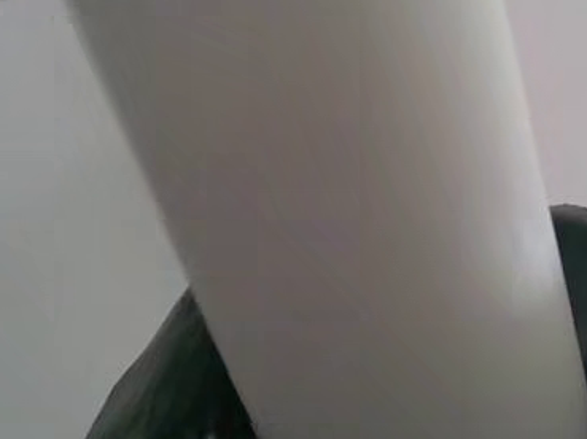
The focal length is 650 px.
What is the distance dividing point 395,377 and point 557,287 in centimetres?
1.9

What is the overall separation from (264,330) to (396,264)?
0.01m

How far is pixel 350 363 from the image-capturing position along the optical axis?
59mm

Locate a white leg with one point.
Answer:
(330, 178)

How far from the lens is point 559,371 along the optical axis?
6.0cm

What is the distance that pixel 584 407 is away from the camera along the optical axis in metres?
0.06

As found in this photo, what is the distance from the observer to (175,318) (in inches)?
2.82

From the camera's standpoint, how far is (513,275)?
5.8cm

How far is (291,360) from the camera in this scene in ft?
0.20

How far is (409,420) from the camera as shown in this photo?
6.0 centimetres

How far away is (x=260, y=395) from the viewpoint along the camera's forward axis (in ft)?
0.21

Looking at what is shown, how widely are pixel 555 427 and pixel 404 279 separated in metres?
0.02

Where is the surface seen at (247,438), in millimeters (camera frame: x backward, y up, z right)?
(-65, -21, -4)

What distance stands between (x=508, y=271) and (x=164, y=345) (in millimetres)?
36

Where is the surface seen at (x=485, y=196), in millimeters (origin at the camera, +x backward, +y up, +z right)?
(-57, 2, 18)
